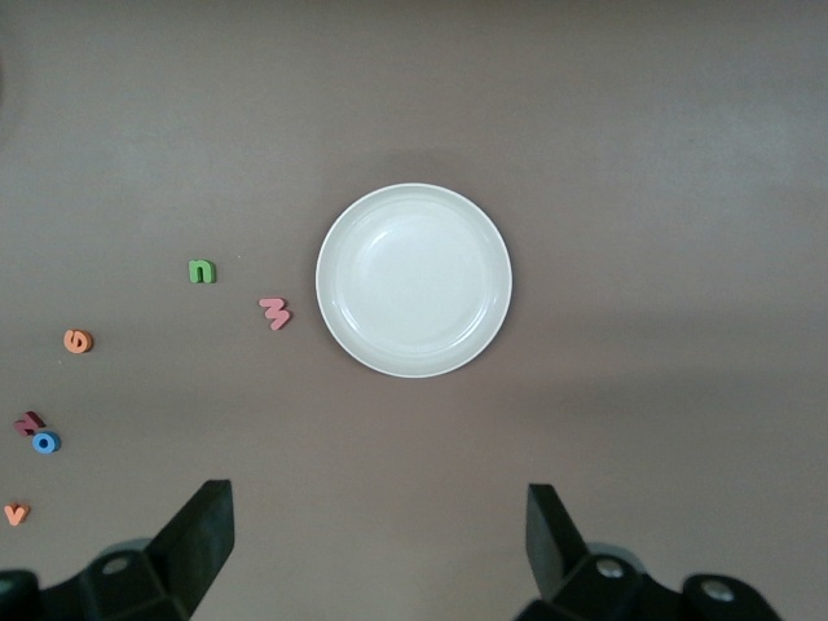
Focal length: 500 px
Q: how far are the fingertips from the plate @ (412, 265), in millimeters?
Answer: 376 mm.
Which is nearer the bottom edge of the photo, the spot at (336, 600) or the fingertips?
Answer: The spot at (336, 600).
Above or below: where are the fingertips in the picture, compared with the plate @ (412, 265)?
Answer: Below.
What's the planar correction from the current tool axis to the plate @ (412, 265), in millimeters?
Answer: Right by 9 mm and up by 66 mm.
